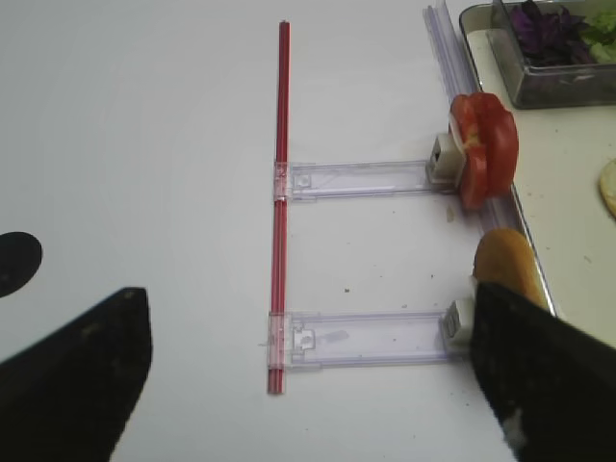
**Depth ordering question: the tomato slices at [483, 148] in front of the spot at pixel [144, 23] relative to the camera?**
Yes

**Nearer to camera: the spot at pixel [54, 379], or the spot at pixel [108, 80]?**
spot at pixel [54, 379]

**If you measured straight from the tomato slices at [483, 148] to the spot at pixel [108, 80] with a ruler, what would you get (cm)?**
38

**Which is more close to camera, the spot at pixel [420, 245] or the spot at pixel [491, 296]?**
spot at pixel [491, 296]

